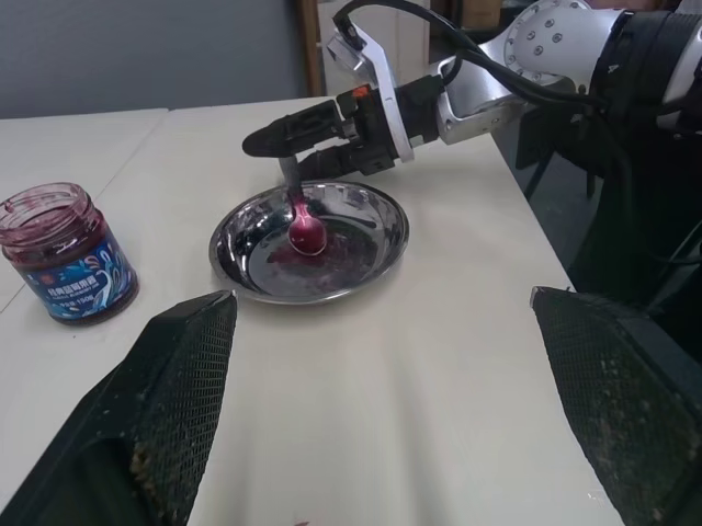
[request] how far away is the spoon near column 304, row 226 from the metal plate near column 373, row 236
[reply] 2.1 inches
[request] how far between the spot at pixel column 512, row 274 and the spot at pixel column 553, row 77
[reply] 5.4 inches
[request] At what distance from the camera does the metal plate near column 373, row 236 appear?
[reply] 12.5 inches
